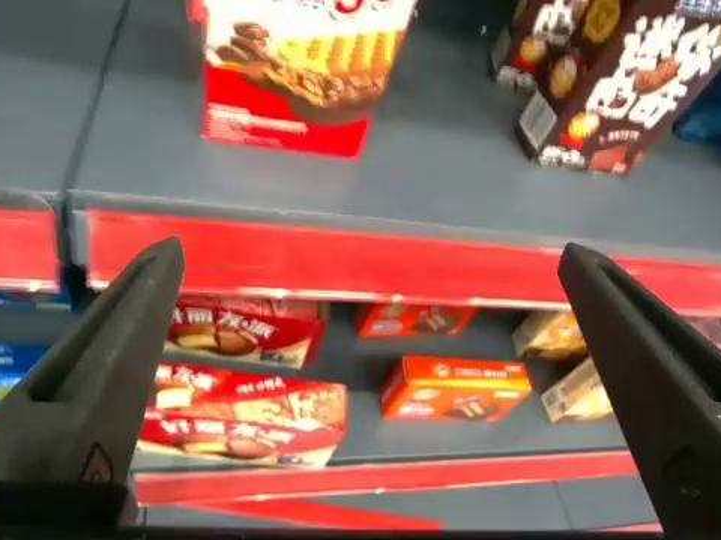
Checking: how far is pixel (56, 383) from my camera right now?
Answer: ~0.077 m
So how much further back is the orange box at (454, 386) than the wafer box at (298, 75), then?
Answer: ~0.352 m
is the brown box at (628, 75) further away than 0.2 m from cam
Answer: yes
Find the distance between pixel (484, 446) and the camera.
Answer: ~0.684 m
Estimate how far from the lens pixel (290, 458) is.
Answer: ~0.557 m
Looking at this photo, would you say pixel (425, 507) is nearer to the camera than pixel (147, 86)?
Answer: no
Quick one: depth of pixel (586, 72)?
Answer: ~0.326 m
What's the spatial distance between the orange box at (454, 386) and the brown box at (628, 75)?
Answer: ~0.408 m
